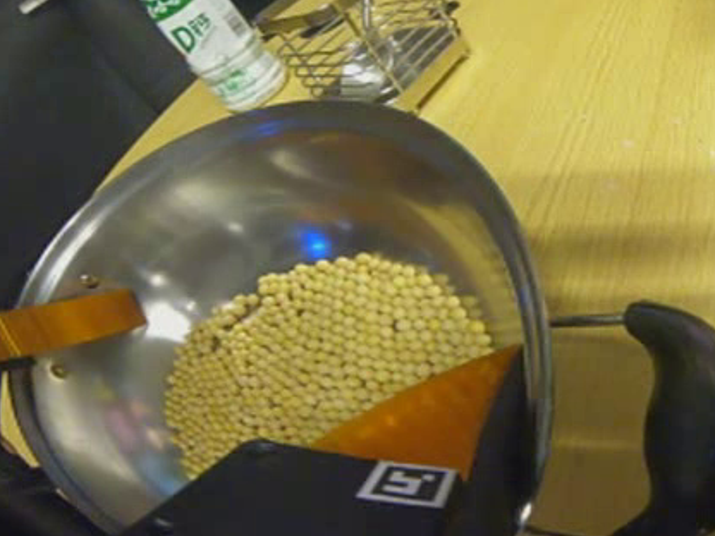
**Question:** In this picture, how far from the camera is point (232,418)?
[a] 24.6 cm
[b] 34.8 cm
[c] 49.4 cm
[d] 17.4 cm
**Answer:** a

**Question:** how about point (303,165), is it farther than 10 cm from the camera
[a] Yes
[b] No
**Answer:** a

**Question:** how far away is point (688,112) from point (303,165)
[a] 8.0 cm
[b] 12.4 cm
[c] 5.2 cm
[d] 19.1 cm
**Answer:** d

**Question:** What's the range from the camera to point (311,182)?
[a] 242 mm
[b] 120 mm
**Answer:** a

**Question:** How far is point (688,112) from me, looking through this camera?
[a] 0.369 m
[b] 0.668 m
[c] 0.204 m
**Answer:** c

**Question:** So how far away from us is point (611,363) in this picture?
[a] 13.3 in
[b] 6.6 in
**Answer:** b

